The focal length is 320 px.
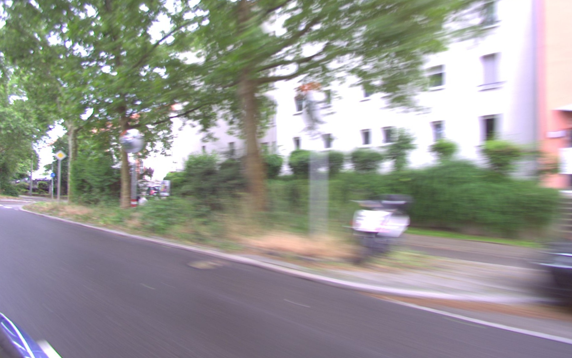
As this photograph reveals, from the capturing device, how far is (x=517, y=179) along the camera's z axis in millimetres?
10328

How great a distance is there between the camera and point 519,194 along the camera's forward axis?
9619 mm

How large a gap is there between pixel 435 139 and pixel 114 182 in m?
15.7

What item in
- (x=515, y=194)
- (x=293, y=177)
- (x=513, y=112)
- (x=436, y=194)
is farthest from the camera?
(x=293, y=177)

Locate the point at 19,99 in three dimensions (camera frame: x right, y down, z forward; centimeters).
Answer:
(-2963, -858, 3462)

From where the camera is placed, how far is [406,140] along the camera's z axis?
45.2 ft

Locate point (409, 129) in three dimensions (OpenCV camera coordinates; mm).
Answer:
(6271, -2457, 16583)

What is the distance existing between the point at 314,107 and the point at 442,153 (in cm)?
944

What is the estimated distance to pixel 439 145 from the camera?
13.1 metres

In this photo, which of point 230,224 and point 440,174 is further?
point 440,174

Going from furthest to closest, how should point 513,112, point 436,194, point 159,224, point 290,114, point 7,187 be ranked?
point 7,187
point 290,114
point 513,112
point 436,194
point 159,224

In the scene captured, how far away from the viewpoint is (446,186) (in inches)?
429

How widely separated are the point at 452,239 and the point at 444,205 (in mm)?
1428

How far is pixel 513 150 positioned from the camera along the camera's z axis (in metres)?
9.82

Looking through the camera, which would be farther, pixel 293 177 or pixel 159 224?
pixel 293 177

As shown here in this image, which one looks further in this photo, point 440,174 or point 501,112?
point 501,112

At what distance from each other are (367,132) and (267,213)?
1219 centimetres

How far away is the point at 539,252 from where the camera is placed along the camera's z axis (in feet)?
27.8

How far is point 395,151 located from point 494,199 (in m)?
4.57

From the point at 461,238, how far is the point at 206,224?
7761 mm

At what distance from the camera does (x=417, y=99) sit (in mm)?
7598

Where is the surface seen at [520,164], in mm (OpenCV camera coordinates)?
(6880, -427, 9678)

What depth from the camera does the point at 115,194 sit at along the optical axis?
46.8 feet
